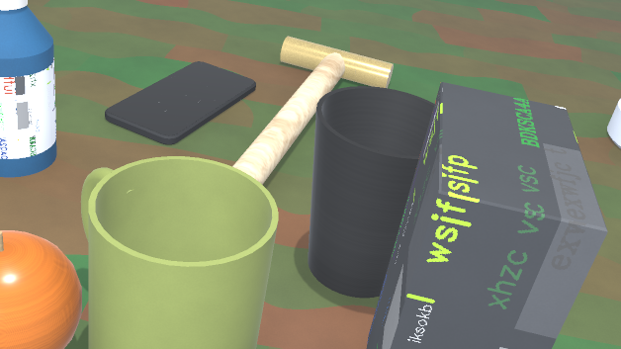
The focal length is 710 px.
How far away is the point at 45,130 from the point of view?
484 mm

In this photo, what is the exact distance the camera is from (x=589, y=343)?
43.9cm

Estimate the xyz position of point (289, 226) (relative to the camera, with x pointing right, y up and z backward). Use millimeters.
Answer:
(-15, -36, -489)

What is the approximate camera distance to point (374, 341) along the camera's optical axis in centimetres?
36.3

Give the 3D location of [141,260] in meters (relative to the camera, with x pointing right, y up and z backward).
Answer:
(-0.070, -0.036, -0.294)

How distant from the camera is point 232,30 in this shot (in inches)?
30.71

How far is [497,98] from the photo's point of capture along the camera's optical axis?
1.051 feet

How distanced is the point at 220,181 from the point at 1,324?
0.125m

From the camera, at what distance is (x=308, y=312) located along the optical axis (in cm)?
42.0

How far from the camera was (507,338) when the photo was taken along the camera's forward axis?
0.890ft

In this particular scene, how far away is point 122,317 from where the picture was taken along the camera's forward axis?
31.5 cm

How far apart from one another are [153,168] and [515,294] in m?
0.189

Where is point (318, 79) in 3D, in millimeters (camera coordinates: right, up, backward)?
(7, 86, -642)

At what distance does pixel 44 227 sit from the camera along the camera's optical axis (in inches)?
17.49
